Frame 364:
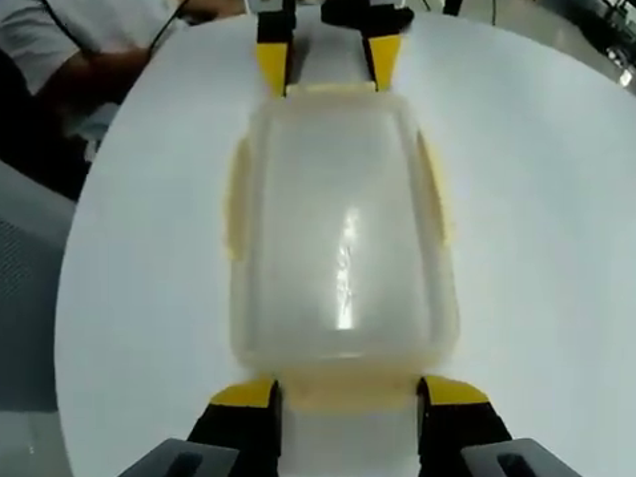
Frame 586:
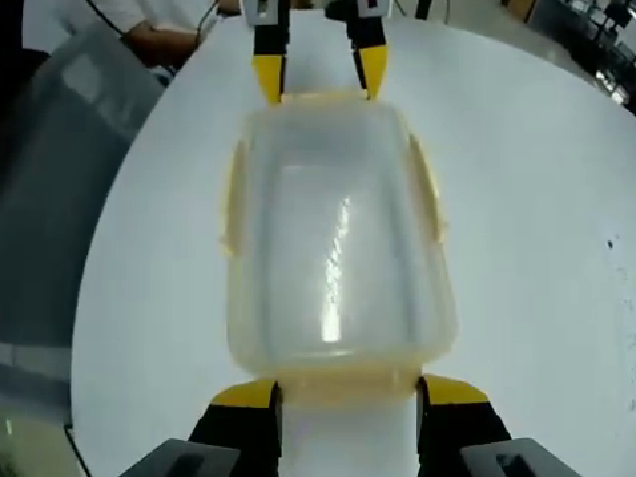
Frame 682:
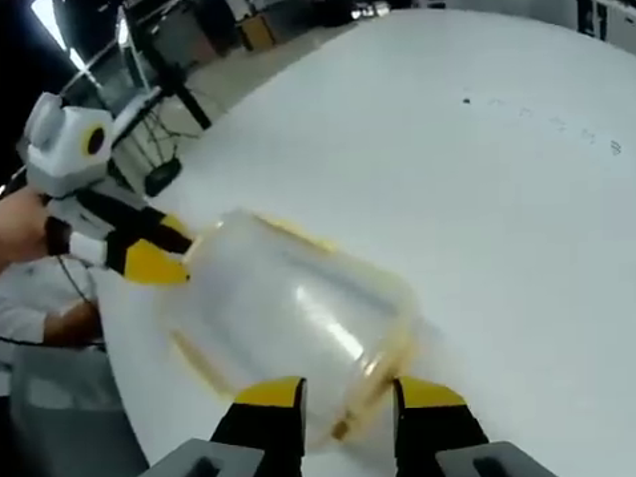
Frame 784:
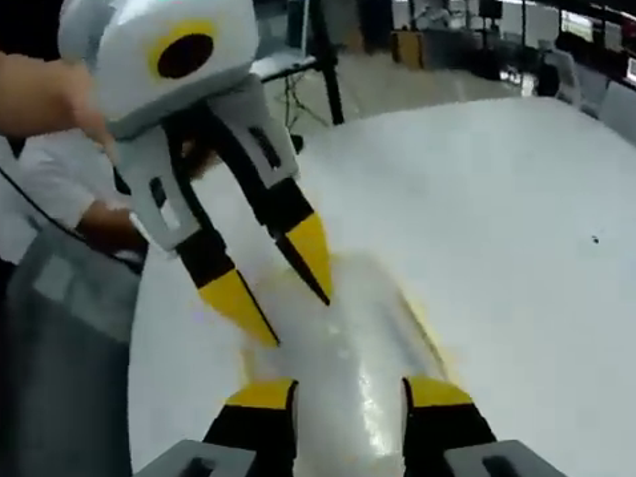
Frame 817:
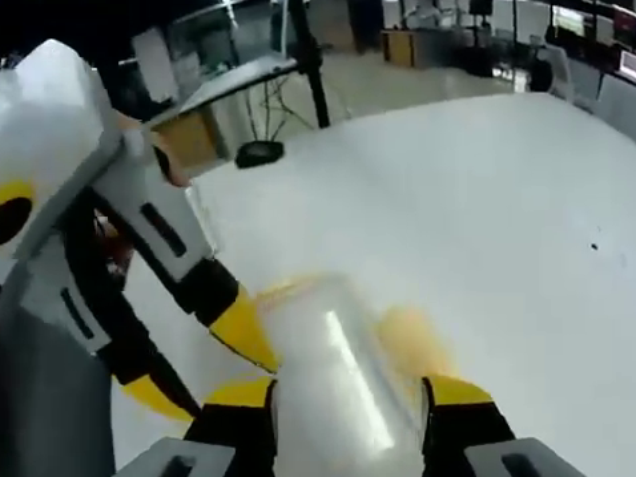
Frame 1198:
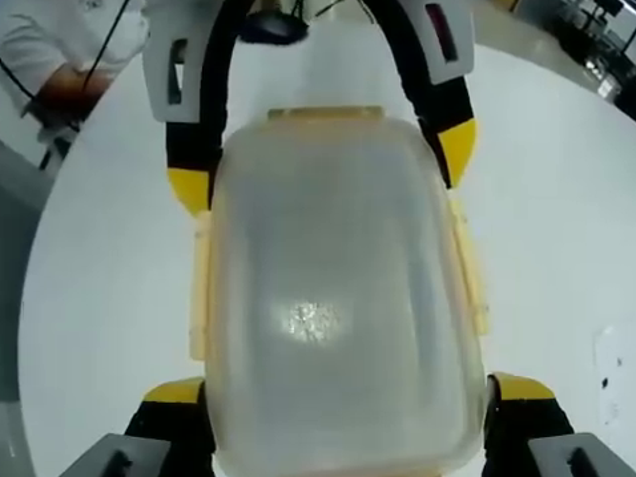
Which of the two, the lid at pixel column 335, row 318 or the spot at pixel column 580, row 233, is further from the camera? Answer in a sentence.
The farther one is the spot at pixel column 580, row 233.

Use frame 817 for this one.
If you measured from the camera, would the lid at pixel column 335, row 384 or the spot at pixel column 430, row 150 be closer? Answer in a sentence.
It's the lid at pixel column 335, row 384.

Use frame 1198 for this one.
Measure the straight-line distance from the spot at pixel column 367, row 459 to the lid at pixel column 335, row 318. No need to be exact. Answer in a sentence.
I get 61 mm.

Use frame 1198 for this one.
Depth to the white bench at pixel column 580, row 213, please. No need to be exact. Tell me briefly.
Roughly 198 mm.

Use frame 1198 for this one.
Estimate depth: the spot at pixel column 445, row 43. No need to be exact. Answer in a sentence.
The camera is 79 mm from the spot at pixel column 445, row 43.

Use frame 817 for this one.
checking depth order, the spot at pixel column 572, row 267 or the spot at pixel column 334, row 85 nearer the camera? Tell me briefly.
Should be the spot at pixel column 572, row 267.

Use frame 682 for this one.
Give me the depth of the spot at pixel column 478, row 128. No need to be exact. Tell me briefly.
Estimated at 272 mm.

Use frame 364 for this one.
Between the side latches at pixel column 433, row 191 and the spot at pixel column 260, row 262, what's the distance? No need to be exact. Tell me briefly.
108 mm

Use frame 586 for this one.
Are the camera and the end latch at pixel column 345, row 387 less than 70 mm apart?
nope

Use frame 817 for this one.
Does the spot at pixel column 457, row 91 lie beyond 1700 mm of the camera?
yep

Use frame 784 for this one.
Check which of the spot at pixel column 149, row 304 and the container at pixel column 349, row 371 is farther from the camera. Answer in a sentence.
It would be the spot at pixel column 149, row 304.

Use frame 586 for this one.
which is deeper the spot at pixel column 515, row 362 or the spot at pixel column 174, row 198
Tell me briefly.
The spot at pixel column 174, row 198.

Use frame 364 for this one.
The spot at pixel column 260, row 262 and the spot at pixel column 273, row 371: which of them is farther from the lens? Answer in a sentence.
The spot at pixel column 260, row 262 is further away.

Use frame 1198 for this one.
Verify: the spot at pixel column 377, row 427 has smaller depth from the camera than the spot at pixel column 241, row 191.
yep

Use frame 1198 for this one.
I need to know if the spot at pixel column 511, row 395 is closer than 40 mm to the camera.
nope

